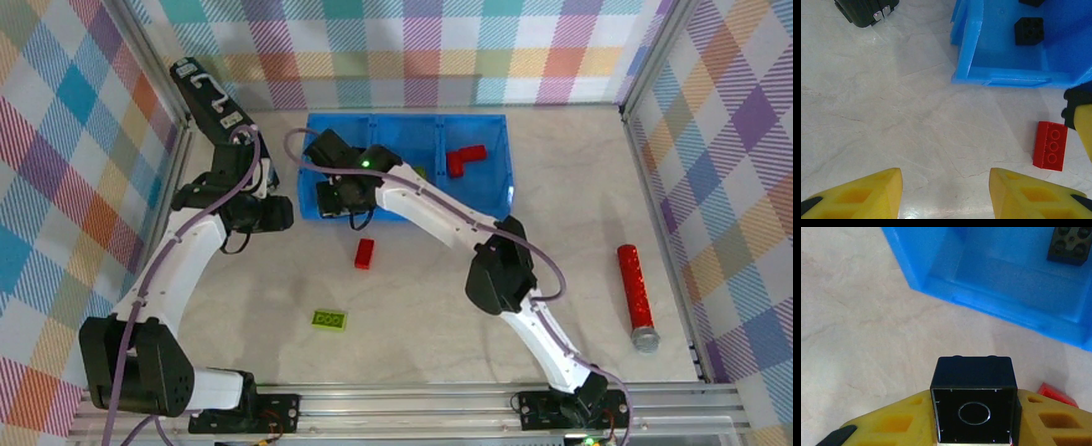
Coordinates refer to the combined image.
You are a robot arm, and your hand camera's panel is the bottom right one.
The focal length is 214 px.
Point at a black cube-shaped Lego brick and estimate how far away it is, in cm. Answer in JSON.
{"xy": [974, 397], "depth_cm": 8.3}
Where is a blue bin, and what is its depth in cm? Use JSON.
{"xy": [902, 239], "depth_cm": 13.5}
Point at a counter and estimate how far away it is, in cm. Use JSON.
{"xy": [850, 326], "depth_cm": 26.2}
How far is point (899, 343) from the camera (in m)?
0.245
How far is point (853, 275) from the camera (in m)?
0.260
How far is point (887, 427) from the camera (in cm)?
6.9
